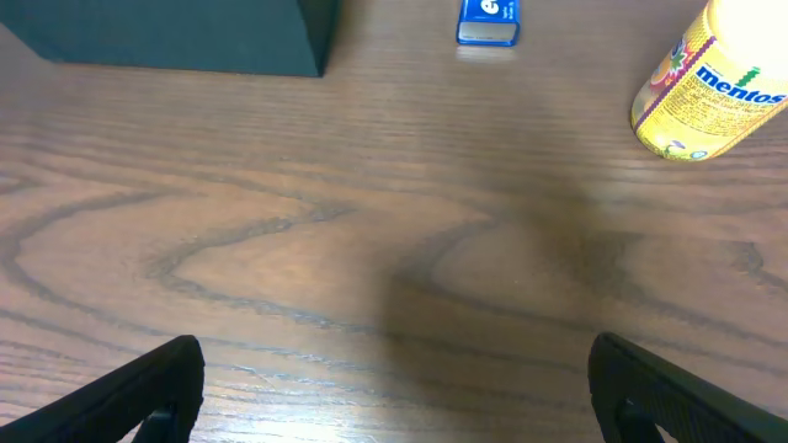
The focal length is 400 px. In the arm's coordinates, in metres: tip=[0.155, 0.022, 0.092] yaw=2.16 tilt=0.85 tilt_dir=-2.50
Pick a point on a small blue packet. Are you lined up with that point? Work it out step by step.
Small blue packet: at (489, 23)
Going straight down, the gripper lands at: (402, 382)
Gap right in the picture ≈ 0.056 m
Gap up in the picture ≈ 0.208 m
Picture right, in the arm's axes = (cos(yaw), sin(yaw)) = (cos(2.16), sin(2.16)) = (-0.556, 0.831)
Picture up, in the arm's axes = (-sin(yaw), cos(yaw)) = (-0.831, -0.556)
Move = gap right × picture right + gap up × picture up = 0.056 × (-0.556, 0.831) + 0.208 × (-0.831, -0.556) = (-0.204, -0.069) m
Goal = tip + move = (0.155, 0.022) + (-0.204, -0.069) = (-0.049, -0.047) m
Distance to move = √((-0.204)² + (-0.069)²) = 0.215 m
Lined up (within 0.02 m)? 0.215 ≥ 0.02, so no
